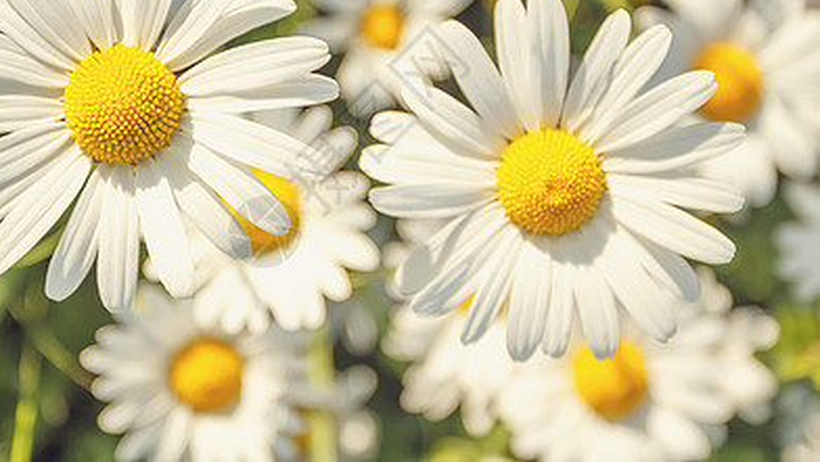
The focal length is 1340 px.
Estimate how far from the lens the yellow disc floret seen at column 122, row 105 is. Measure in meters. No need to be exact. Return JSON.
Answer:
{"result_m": 0.16}
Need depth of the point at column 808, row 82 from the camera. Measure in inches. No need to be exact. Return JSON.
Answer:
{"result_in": 9}
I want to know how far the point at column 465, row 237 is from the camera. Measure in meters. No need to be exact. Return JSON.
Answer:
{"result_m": 0.17}
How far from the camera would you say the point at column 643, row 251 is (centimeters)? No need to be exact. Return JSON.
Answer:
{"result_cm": 17}
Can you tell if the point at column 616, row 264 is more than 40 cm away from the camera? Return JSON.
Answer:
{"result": false}
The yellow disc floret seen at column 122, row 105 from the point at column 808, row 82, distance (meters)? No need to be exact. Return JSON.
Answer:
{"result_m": 0.12}
